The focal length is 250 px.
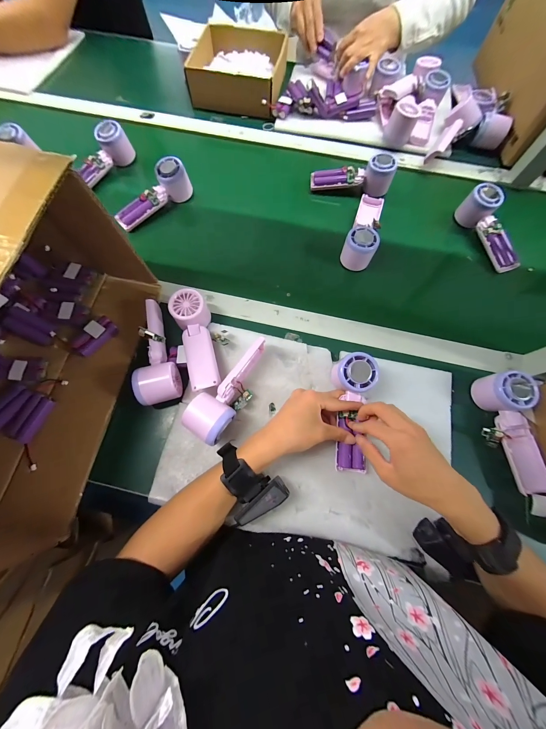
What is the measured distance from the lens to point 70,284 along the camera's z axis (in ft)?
1.421

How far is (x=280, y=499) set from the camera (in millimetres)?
315

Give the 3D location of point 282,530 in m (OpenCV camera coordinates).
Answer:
(0.012, 0.217, 0.332)

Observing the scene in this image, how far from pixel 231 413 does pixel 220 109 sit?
2.367 feet

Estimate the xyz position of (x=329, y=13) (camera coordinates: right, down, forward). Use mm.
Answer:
(151, -940, 679)

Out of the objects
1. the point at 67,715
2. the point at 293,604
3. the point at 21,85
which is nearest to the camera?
the point at 67,715

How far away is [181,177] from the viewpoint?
1.622 ft

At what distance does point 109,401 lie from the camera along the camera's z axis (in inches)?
15.27

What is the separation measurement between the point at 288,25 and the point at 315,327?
840mm

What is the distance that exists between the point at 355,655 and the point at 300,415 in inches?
7.83

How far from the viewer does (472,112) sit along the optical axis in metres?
0.528

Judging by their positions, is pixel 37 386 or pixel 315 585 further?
pixel 37 386

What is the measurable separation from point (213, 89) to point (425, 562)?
3.204 feet

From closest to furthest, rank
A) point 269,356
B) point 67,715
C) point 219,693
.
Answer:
1. point 67,715
2. point 219,693
3. point 269,356

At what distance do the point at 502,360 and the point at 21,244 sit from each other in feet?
2.113

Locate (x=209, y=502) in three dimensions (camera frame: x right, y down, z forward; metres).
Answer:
(-0.076, 0.167, 0.306)

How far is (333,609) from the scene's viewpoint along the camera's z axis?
20.8cm

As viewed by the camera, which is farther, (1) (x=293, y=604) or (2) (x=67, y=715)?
(1) (x=293, y=604)

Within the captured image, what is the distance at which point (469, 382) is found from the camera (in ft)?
1.350

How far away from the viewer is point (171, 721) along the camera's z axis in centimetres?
14.2

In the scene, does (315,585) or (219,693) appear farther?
(315,585)

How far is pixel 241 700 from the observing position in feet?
0.494

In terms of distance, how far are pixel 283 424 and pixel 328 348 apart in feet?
0.562
